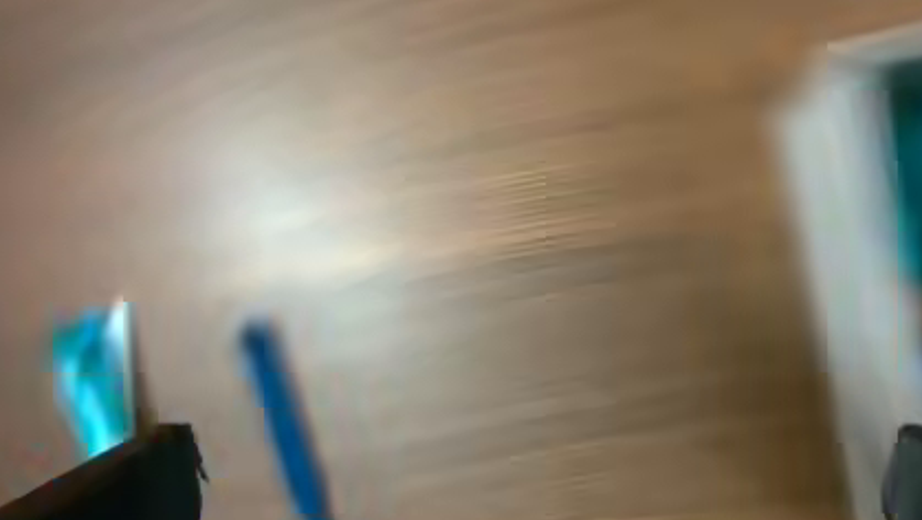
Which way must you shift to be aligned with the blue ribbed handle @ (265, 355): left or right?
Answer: left
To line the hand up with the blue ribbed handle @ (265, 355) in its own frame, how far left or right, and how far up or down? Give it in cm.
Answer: left by 13.2 centimetres, then down by 13.7 centimetres
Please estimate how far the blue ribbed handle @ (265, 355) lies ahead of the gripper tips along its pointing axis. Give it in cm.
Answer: roughly 19.8 centimetres
